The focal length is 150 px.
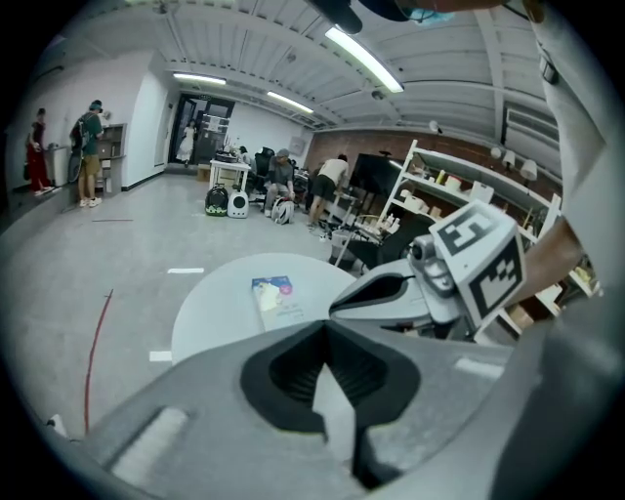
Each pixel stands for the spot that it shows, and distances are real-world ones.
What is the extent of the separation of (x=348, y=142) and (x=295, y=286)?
178.43 inches

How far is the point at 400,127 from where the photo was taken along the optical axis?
2.248 meters

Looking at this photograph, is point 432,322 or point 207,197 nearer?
point 432,322

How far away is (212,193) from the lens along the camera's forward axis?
1.790m

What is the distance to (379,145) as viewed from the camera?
2818mm

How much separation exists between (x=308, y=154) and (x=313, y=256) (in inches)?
194.32

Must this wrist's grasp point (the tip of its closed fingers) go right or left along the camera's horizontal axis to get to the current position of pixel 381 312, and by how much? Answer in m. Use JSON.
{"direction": "right", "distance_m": 0.054}

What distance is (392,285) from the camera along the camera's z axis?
0.158 meters

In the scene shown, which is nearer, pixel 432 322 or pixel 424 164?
pixel 432 322

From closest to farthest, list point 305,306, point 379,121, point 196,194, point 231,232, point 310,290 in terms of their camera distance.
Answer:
point 305,306 → point 310,290 → point 231,232 → point 196,194 → point 379,121

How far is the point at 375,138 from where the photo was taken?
288.9 cm

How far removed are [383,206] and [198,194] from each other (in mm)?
3714

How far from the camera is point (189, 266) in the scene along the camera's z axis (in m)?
1.008

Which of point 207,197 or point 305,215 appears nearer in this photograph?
point 207,197

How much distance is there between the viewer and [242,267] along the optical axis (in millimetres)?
352

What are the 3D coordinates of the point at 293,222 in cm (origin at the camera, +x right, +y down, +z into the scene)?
(-43.7, -47.6, 269.0)

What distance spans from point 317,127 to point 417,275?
20.259ft

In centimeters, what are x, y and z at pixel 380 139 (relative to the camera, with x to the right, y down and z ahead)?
(145.9, -250.7, 278.8)

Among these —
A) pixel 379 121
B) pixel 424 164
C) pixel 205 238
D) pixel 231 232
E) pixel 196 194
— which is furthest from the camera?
pixel 379 121

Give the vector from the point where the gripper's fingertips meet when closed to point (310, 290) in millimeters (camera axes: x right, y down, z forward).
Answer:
(-26, 57, 260)

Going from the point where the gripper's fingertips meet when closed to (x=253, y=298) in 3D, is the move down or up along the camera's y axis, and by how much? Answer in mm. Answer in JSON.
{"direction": "down", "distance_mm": 54}

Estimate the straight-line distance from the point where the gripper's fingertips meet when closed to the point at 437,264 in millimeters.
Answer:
122

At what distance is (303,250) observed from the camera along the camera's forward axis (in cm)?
190.7

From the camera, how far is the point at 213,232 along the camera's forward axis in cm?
153.2

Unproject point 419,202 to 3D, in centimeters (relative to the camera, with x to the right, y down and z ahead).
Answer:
(139.2, -61.4, 172.3)

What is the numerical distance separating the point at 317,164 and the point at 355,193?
2233 millimetres

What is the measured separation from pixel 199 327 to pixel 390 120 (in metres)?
4.194
